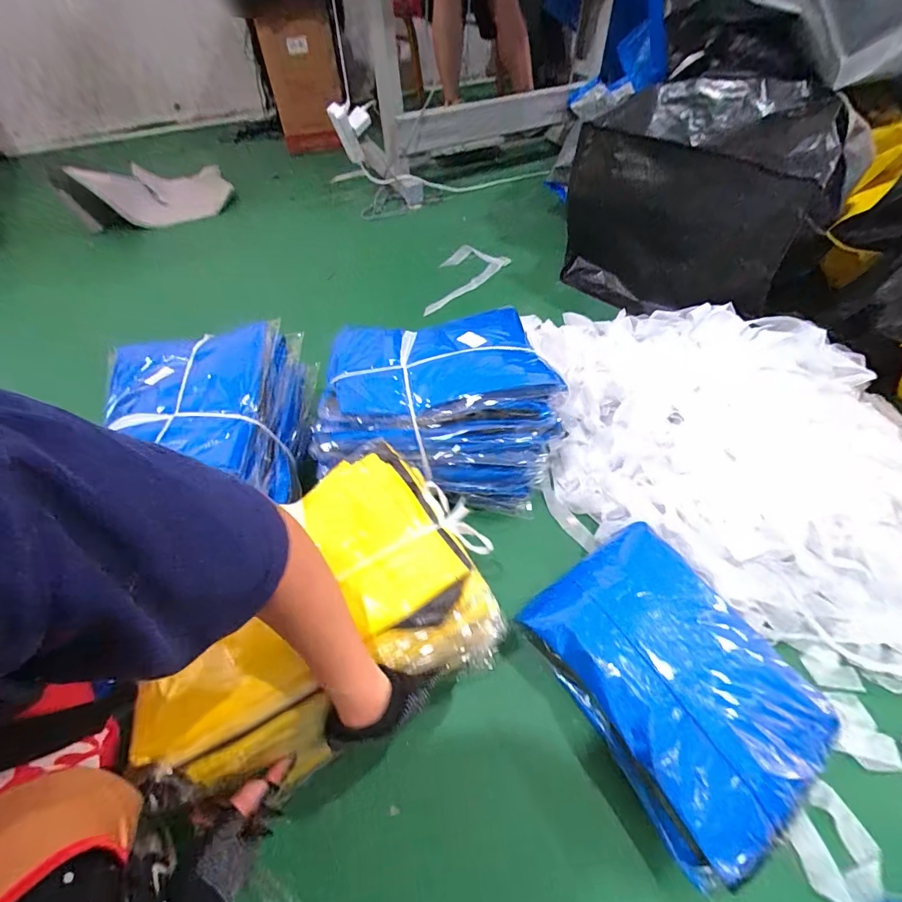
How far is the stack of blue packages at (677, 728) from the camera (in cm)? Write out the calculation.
Edge pixels: (583, 558), (787, 827)
Real size ≈ 41.9 cm
Apparent size = √((787 − 583)² + (827 − 558)²) = 338 px
Focal length ≈ 440 px
Depth = focal length × real size ÷ apparent size = 440 × 41.9 ÷ 338 = 54.5 cm
